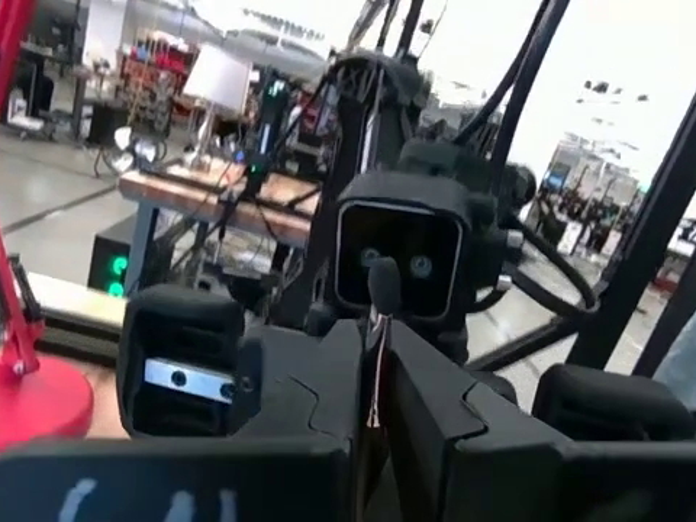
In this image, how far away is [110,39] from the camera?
486.2 centimetres

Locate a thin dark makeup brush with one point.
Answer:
(384, 286)

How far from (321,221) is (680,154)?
0.395 m

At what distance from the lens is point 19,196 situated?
3.237 meters

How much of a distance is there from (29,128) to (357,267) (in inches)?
237.71

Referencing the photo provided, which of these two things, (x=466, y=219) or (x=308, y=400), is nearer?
(x=308, y=400)

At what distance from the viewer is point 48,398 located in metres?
0.433

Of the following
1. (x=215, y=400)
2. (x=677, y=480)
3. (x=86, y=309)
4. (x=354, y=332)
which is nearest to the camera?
(x=677, y=480)

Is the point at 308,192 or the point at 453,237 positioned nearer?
the point at 453,237

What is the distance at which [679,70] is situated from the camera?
13.746 ft

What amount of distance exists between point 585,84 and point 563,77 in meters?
0.205

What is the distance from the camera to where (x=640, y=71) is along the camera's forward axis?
4.252 m

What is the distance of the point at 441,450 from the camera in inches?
2.48

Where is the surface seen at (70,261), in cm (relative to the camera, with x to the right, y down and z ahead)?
(-151.3, 0.4, 249.6)

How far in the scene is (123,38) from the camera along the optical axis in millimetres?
4855

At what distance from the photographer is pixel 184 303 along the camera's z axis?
17.1 cm

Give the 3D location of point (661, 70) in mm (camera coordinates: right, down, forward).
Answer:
(2775, -1687, 4217)

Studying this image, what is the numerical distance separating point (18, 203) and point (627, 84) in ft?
16.597
